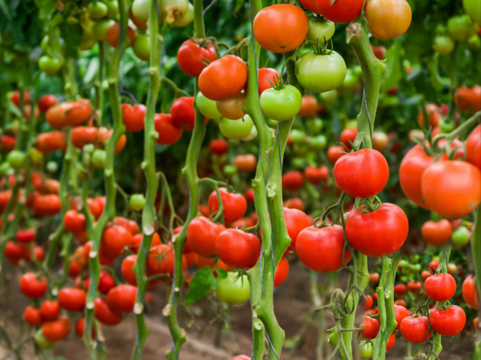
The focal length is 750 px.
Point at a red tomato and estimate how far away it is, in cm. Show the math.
Position in the image: (377, 230)
Edge pixels: (346, 235), (408, 225)
Size in the image = √((408 − 346)² + (235 − 225)²) = 63 px
Real size ≈ 7.7 cm
Depth = focal length × real size / size in the image = 750 × 7.7 / 63 = 91.7 cm
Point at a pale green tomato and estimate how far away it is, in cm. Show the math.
Position in the image: (321, 71)
Edge pixels: (296, 73), (345, 70)
Size in the image = √((345 − 296)² + (73 − 70)²) = 49 px
Real size ≈ 6.6 cm
Depth = focal length × real size / size in the image = 750 × 6.6 / 49 = 101.0 cm
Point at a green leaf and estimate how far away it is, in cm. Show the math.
Position in the image: (200, 285)
Edge pixels: (188, 304), (211, 269)
Size in the image = √((211 − 188)² + (304 − 269)²) = 42 px
Real size ≈ 7.3 cm
Depth = focal length × real size / size in the image = 750 × 7.3 / 42 = 130.4 cm
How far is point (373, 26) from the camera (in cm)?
96.5
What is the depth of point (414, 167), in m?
0.78
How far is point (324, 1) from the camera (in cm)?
93.7
